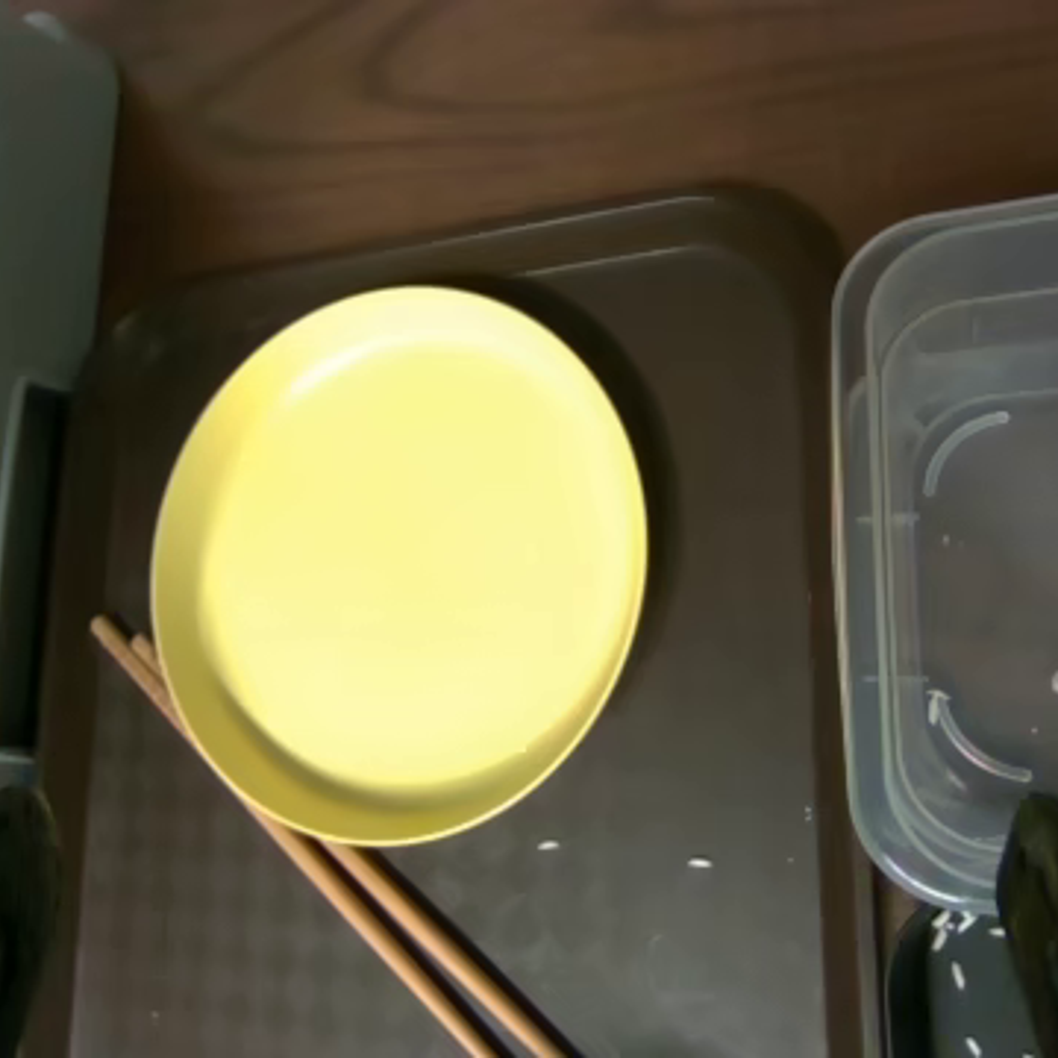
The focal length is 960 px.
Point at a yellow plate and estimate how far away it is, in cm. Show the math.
Position in the image: (398, 542)
Edges: (399, 289), (399, 841)
Size in pixels = 841 - 289 = 552 px
True size ~ 18.6 cm
Depth = focal length * true size / size in pixels = 960 * 18.6 / 552 = 32.3 cm
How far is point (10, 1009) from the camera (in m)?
0.087
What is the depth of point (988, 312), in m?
0.218
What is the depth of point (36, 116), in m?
0.394
